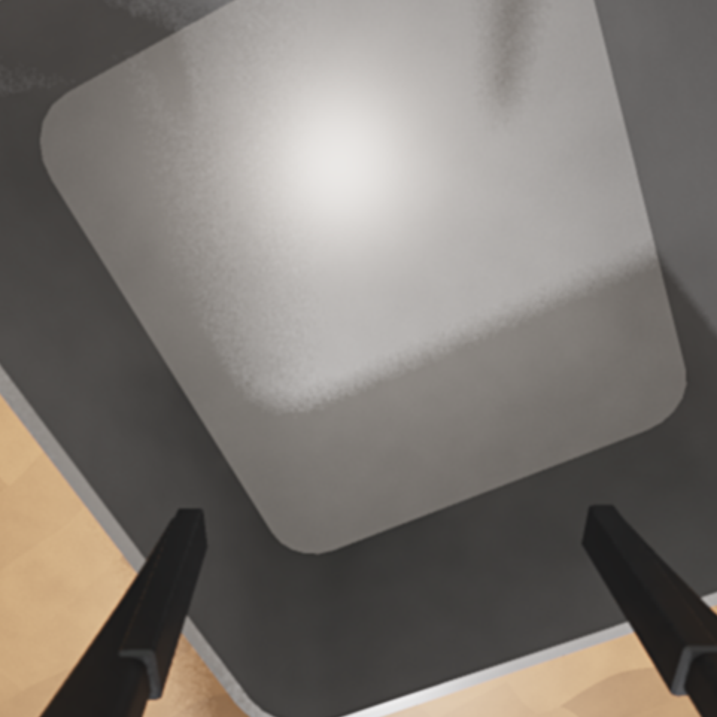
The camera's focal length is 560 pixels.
Prompt: Tell me how far into the scene pixel column 261, row 351 sits, measured from the camera.
Response: It's about 7.5 inches away.

Prompt: How far off is the bin at column 362, row 279 from whoever took this picture?
Response: 7.2 inches or so.

Prompt: Could you estimate how far pixel column 234, row 482 is from the camera?
Response: 8.0 inches from the camera.

Prompt: Tell me the distance from the viewpoint to pixel column 623, row 199.
Response: Estimated at 7.0 inches.

